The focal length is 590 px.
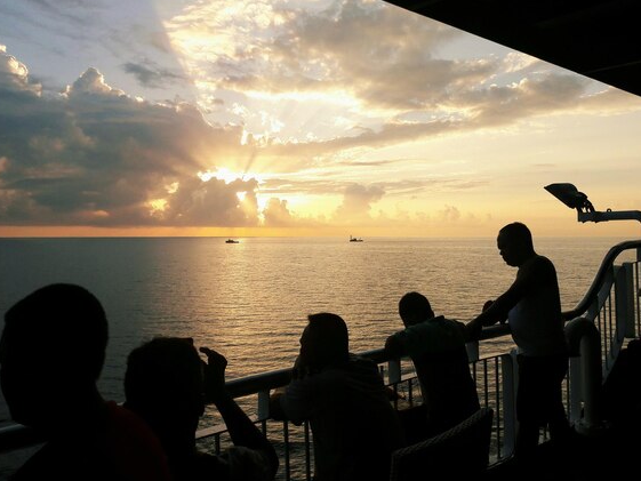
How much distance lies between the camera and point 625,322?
239 inches

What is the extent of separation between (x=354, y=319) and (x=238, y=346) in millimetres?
12765

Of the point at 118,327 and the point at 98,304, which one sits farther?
the point at 118,327

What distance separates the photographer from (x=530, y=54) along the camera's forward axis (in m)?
3.94

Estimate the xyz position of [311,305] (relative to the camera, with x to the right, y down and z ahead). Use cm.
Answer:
(-109, 772, 6996)

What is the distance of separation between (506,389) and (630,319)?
2382 mm

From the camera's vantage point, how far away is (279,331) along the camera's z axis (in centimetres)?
5391

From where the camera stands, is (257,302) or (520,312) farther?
(257,302)

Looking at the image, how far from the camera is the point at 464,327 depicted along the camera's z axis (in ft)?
11.5

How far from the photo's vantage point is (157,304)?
77440 millimetres

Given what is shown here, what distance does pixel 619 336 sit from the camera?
5985 mm

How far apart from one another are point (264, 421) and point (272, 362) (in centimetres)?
3766

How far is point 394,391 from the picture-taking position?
301cm

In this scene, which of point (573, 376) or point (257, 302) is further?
point (257, 302)

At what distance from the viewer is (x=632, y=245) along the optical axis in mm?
6357

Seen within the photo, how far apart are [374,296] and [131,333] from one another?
32259mm

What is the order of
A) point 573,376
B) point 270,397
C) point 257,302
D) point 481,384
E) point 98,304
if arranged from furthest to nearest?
point 257,302
point 481,384
point 573,376
point 270,397
point 98,304

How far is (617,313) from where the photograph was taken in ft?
19.8

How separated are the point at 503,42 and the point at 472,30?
1.13 feet

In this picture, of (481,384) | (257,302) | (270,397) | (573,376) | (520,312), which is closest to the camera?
(270,397)

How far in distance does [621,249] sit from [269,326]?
171 feet

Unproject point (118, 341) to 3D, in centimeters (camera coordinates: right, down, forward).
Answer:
(-1883, 936, 5517)

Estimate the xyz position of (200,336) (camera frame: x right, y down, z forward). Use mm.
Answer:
(-10866, 8690, 53580)
